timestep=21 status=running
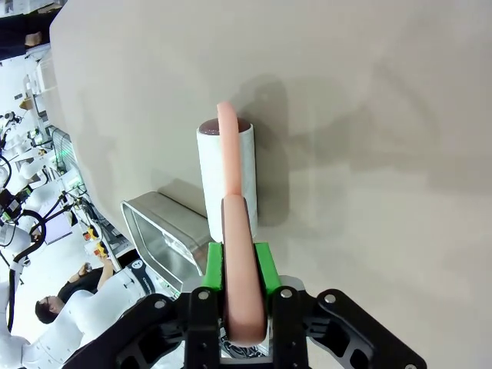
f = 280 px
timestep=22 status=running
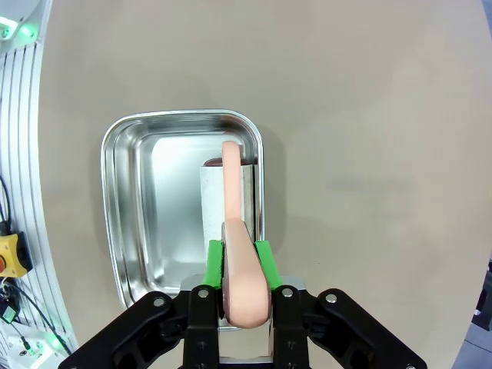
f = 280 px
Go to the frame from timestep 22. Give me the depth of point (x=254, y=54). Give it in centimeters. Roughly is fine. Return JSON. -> {"answer_cm": 25}
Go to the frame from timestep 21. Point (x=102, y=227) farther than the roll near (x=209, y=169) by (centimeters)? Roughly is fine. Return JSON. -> {"answer_cm": 155}
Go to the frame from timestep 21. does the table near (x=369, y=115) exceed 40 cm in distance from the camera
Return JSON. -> {"answer": false}
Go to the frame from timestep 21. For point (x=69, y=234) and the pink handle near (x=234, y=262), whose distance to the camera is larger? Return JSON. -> {"answer": "point (x=69, y=234)"}
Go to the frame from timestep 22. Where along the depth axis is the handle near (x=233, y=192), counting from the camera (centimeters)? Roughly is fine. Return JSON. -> {"answer_cm": 18}
